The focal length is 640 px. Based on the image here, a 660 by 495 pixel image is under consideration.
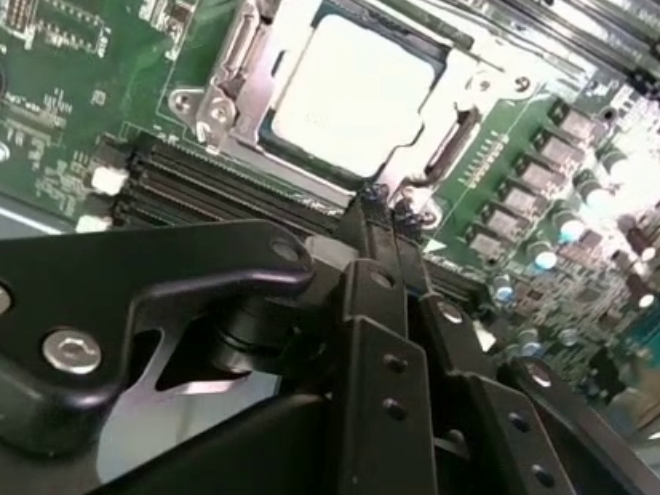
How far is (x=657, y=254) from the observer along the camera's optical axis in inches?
9.36

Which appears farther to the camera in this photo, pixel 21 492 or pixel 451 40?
pixel 451 40

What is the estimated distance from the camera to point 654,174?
220mm

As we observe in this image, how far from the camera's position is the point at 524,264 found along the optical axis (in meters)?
0.24

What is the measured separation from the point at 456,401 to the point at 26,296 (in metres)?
0.06

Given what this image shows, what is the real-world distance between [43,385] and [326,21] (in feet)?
0.49

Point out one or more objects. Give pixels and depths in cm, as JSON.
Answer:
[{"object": "silver cpu cover", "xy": [237, 48], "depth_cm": 19.4}]

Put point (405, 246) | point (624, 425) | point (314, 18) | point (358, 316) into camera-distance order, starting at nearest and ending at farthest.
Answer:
1. point (358, 316)
2. point (405, 246)
3. point (314, 18)
4. point (624, 425)

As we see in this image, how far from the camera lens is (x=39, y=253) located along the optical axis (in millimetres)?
82

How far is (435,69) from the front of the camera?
0.642ft

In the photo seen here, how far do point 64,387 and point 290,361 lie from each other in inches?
1.96

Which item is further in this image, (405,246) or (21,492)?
(405,246)

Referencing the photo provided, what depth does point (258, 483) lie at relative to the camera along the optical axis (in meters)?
0.07

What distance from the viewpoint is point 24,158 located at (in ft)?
0.73

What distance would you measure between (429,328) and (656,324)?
0.17 metres

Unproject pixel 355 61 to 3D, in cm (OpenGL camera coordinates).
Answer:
(0.8, 5.6, -19.3)

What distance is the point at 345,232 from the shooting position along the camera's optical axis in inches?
6.12

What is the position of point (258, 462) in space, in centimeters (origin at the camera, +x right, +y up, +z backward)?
(-0.8, -2.5, -7.2)
